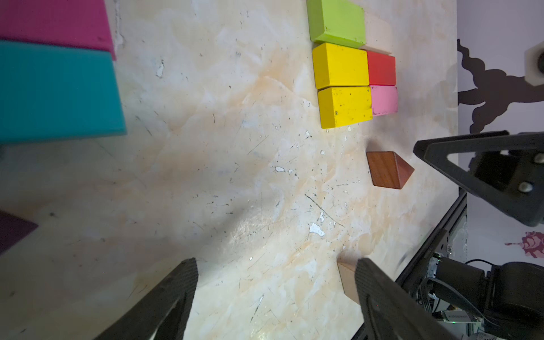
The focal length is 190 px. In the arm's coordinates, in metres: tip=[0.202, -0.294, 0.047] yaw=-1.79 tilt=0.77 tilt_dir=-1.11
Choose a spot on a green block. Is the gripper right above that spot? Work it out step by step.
Green block: at (335, 17)
Spot straight below the gripper: (241, 245)
Error right in the image ≈ 0.072 m
Error up in the image ≈ 0.155 m
Image right, in the arm's axes = (cos(yaw), sin(yaw)) = (cos(-1.79), sin(-1.79)) = (-0.217, -0.976)
Image up, in the arm's axes = (-sin(yaw), cos(yaw)) = (0.976, -0.217)
Move = error right × image right + error up × image up = 0.072 × (-0.217, -0.976) + 0.155 × (0.976, -0.217) = (0.136, -0.104) m
Target = tip + move = (0.202, -0.294) + (0.136, -0.104) = (0.338, -0.398) m
Length of the move = √(0.136² + (-0.104)²) = 0.171 m
Lined up (within 0.02 m)? 0.171 ≥ 0.02, so no
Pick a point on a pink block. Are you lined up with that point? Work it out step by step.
Pink block: at (384, 95)
Spot straight below the gripper: (241, 245)
Error right in the image ≈ 0.159 m
Error up in the image ≈ 0.115 m
Image right, in the arm's axes = (cos(yaw), sin(yaw)) = (cos(-1.79), sin(-1.79)) = (-0.217, -0.976)
Image up, in the arm's axes = (-sin(yaw), cos(yaw)) = (0.976, -0.217)
Move = error right × image right + error up × image up = 0.159 × (-0.217, -0.976) + 0.115 × (0.976, -0.217) = (0.078, -0.180) m
Target = tip + move = (0.202, -0.294) + (0.078, -0.180) = (0.280, -0.474) m
Length of the move = √(0.078² + (-0.180)²) = 0.196 m
Lined up (within 0.02 m)? 0.196 ≥ 0.02, so no
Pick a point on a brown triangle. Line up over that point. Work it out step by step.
Brown triangle: at (405, 170)
Spot straight below the gripper: (241, 245)
Error right in the image ≈ 0.176 m
Error up in the image ≈ 0.040 m
Image right, in the arm's axes = (cos(yaw), sin(yaw)) = (cos(-1.79), sin(-1.79)) = (-0.217, -0.976)
Image up, in the arm's axes = (-sin(yaw), cos(yaw)) = (0.976, -0.217)
Move = error right × image right + error up × image up = 0.176 × (-0.217, -0.976) + 0.040 × (0.976, -0.217) = (0.001, -0.180) m
Target = tip + move = (0.202, -0.294) + (0.001, -0.180) = (0.203, -0.474) m
Length of the move = √(0.001² + (-0.180)²) = 0.180 m
Lined up before moving (within 0.02 m)? 0.180 ≥ 0.02, so no
